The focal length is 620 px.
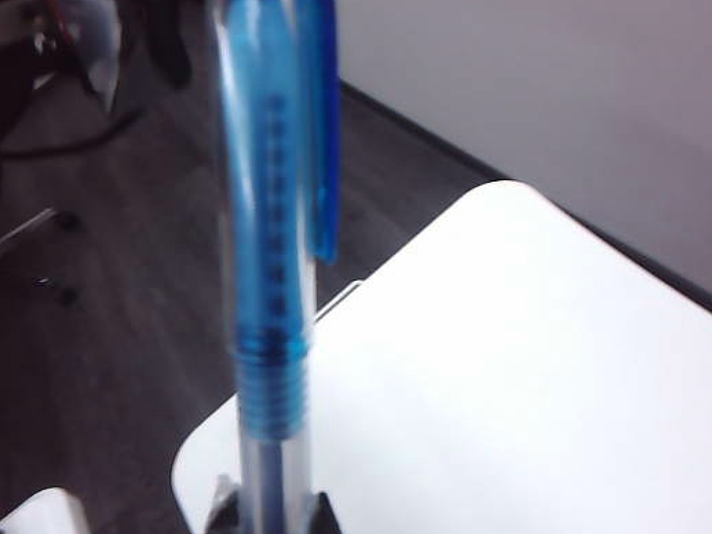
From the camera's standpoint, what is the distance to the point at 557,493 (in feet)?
1.547

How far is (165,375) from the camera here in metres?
1.753

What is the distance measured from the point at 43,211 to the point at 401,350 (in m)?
2.343

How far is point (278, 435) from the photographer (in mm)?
99

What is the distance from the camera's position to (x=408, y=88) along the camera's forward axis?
174.6 cm

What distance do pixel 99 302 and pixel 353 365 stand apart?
1692 mm

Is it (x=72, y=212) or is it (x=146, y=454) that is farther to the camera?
(x=72, y=212)

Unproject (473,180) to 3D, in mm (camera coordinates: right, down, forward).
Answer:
(328, -241, 1764)

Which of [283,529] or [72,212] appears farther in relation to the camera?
[72,212]

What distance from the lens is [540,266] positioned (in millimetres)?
603

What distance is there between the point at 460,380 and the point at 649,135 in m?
0.689

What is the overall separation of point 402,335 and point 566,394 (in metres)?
0.162

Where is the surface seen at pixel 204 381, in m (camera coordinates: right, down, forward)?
(-0.409, 0.310, 1.681)

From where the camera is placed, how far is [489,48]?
4.099ft

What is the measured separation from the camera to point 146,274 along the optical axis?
6.806 feet

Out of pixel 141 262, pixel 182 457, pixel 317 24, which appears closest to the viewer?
pixel 317 24

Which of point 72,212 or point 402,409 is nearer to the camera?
point 402,409

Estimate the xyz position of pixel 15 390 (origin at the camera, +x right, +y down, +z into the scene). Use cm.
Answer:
(-107.6, 39.0, 196.2)

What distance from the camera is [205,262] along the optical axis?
78.53 inches

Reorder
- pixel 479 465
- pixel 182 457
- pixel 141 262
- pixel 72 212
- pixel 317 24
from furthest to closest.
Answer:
1. pixel 72 212
2. pixel 141 262
3. pixel 182 457
4. pixel 479 465
5. pixel 317 24

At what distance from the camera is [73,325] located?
6.728 feet

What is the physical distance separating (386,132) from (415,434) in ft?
5.317

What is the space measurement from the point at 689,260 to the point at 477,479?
897 millimetres
